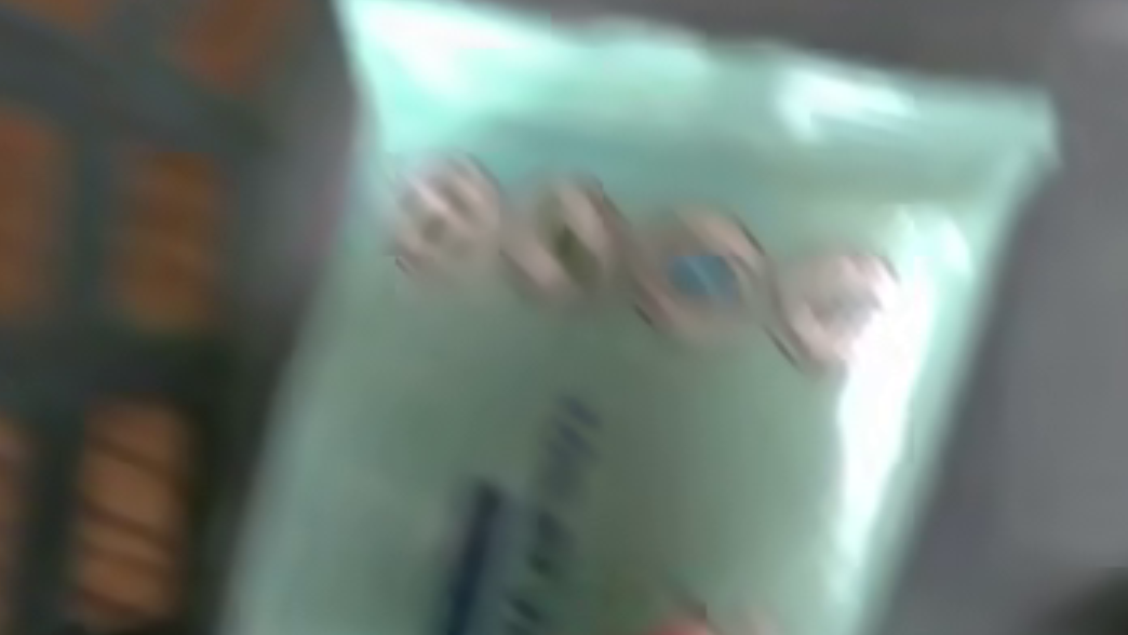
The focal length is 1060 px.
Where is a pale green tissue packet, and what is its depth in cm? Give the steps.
Pixel: (636, 348)
Edge pixels: (274, 429), (896, 556)
Size in pixels = √((896 − 274)² + (556 − 429)²) = 635 px
Real size ≈ 7.3 cm
Distance from the camera = focal length × real size ÷ size in pixels = 1060 × 7.3 ÷ 635 = 12.2 cm
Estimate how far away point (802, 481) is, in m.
0.113
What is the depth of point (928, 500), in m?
0.128
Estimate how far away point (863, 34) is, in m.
0.130
